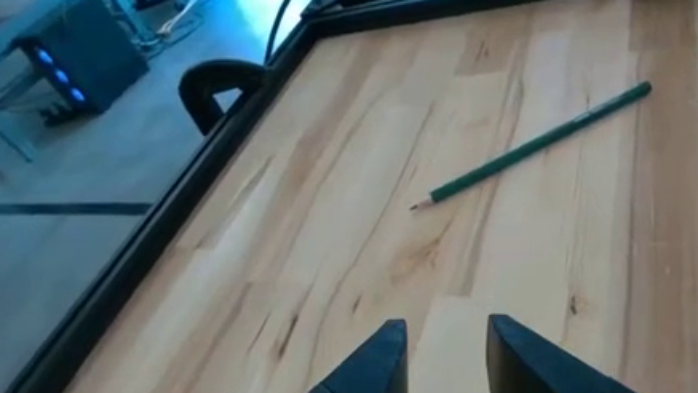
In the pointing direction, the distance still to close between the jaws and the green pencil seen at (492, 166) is 23.5 centimetres.
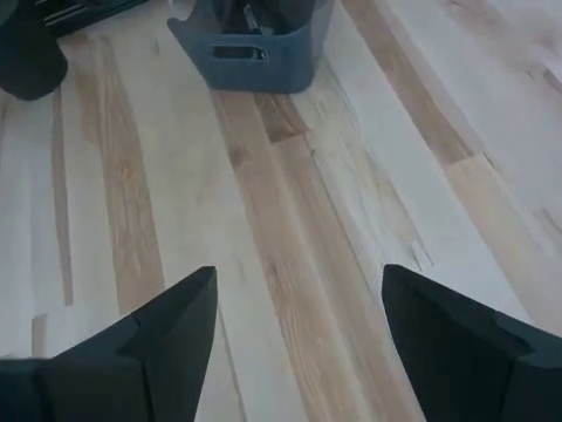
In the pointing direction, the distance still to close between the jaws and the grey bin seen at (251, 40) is 27.8 centimetres.
